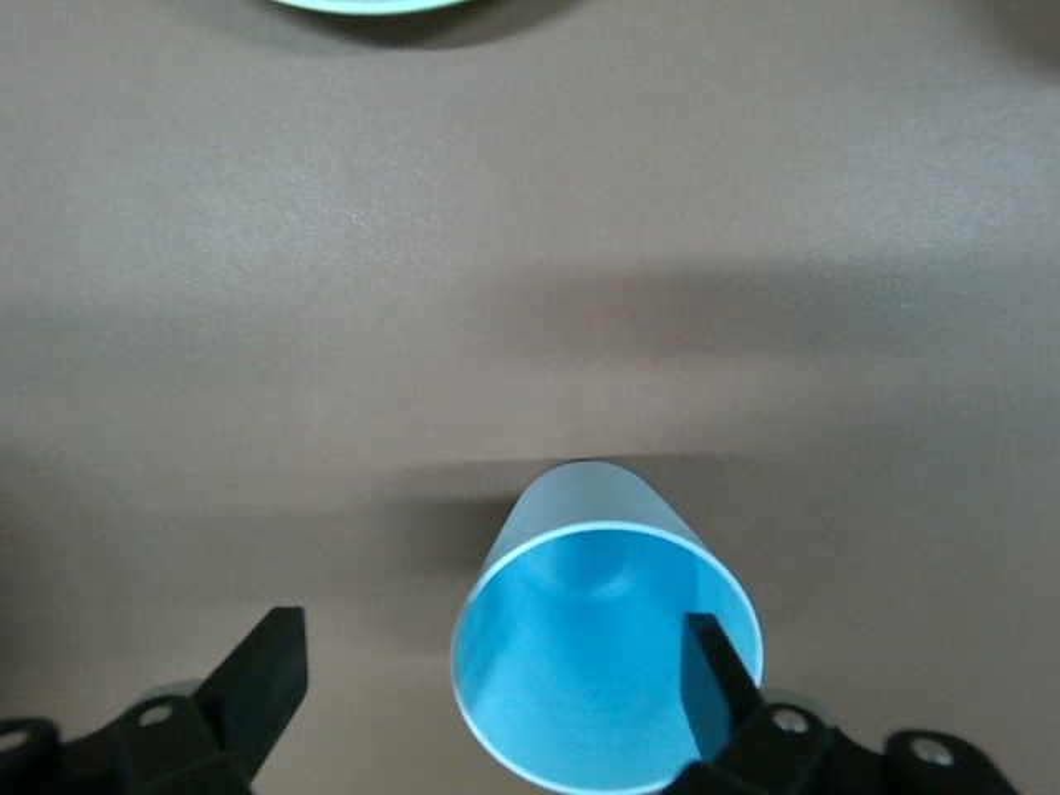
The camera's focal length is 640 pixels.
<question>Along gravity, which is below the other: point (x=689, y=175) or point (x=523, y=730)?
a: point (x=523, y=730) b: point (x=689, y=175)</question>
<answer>b</answer>
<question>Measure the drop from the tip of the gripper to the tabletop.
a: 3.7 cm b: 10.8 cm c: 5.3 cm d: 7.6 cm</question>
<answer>d</answer>
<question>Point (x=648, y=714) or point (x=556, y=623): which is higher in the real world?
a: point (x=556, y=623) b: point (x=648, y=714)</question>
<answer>b</answer>
